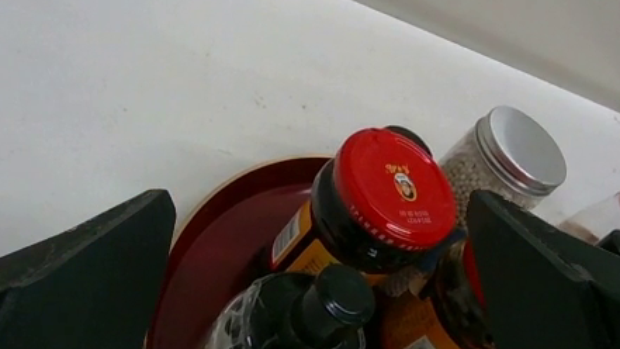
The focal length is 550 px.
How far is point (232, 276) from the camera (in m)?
0.34
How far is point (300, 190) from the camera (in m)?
0.41
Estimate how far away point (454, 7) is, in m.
0.70
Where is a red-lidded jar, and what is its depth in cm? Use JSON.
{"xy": [381, 204], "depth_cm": 24.7}
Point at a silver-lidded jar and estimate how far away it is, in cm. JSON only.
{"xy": [506, 155], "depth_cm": 29.7}
